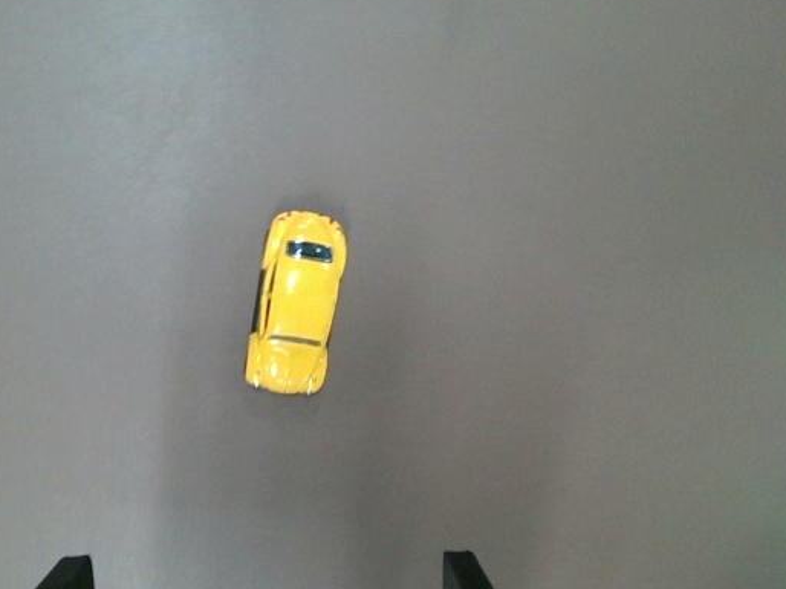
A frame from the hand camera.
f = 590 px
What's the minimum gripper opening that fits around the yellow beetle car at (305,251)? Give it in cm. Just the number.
4.4
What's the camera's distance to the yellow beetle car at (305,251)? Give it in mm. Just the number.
327
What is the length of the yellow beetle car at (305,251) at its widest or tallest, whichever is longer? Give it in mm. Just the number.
105
